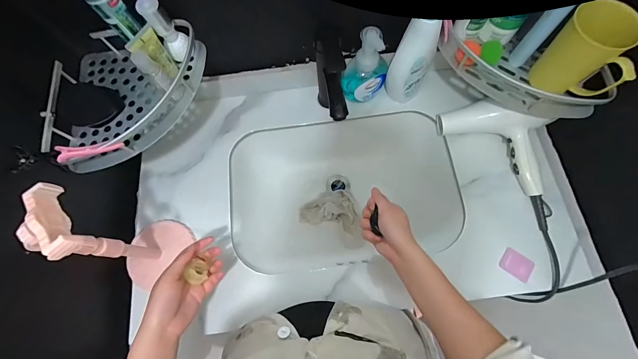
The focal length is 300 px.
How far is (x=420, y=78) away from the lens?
0.56 meters

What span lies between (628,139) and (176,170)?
753 mm

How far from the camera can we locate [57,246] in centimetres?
28.6

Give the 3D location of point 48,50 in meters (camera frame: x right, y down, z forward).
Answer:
(-0.384, -0.182, 0.419)

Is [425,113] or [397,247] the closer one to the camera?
[397,247]

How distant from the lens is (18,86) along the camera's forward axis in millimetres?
376

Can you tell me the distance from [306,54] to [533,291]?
0.59 metres

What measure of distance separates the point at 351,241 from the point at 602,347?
1.549 feet

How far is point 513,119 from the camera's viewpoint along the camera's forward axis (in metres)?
0.52

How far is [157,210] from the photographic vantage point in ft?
1.86

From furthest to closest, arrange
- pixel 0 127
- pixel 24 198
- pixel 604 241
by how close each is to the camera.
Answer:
pixel 604 241
pixel 0 127
pixel 24 198

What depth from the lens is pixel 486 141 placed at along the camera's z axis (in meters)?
0.57

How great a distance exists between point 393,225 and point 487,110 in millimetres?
293

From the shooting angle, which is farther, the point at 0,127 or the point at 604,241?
the point at 604,241

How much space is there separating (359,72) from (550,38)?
290 mm

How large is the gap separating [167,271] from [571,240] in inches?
25.53

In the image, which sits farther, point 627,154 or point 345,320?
point 627,154

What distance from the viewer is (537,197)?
0.52m

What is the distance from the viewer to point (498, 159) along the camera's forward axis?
1.815ft

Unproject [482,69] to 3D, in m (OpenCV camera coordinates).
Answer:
(0.269, -0.182, 0.487)

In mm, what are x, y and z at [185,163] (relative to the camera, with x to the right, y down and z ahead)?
(-268, -32, 595)

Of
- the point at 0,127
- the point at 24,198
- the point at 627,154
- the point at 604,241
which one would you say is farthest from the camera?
the point at 604,241

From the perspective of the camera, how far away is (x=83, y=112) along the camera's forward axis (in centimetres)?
46.5
